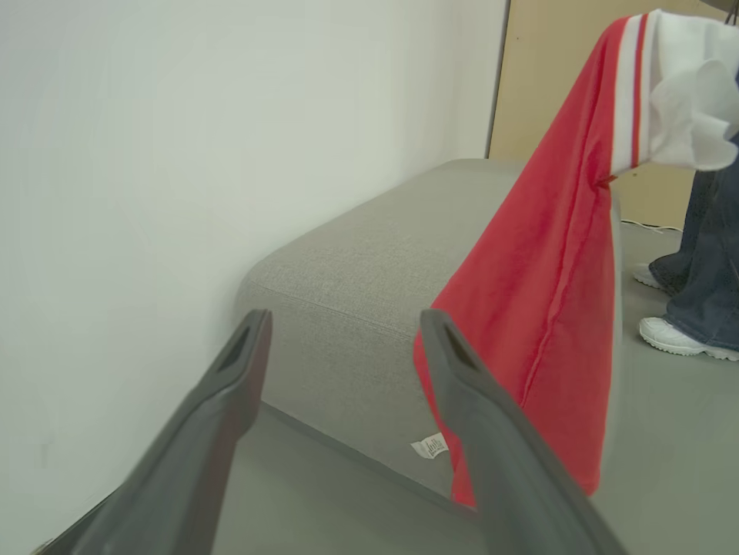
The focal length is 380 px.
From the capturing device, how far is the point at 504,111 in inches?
68.45

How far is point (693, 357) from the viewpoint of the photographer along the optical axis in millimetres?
919

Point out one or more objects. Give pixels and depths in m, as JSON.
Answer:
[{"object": "hanging clothing", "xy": [539, 293], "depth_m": 0.273}, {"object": "seat", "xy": [361, 261], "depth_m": 0.568}, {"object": "tan panel", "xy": [554, 62], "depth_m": 1.563}]

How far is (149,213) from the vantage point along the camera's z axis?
1.627ft

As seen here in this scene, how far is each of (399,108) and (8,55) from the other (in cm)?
84.4

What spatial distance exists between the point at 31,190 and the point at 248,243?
32.7 centimetres

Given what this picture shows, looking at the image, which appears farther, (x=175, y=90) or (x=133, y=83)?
(x=175, y=90)

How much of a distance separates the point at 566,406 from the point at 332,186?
67.8 centimetres

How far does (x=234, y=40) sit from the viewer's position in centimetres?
52.5

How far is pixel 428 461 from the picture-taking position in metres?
0.485

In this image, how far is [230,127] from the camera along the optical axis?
22.27 inches

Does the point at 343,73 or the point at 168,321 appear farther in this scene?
the point at 343,73

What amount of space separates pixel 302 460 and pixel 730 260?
3.248ft

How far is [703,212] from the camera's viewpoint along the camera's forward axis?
2.796ft

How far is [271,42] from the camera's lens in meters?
0.582

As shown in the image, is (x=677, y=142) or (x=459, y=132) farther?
(x=459, y=132)

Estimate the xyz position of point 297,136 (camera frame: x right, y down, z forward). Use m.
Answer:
(-0.135, -0.265, 0.695)

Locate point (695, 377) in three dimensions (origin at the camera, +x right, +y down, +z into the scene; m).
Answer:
(0.744, 0.228, 0.860)
